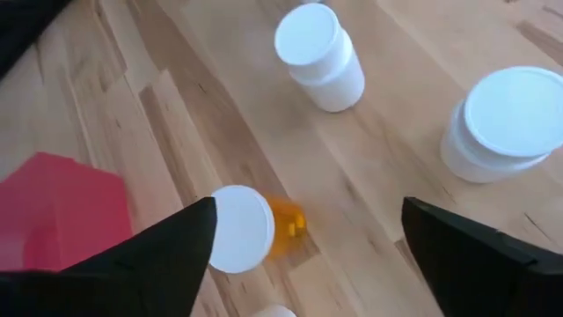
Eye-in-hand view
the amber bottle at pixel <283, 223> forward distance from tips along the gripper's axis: 59 millimeters
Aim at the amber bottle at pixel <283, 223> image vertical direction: down
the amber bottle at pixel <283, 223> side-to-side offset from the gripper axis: 12 millimeters to the left
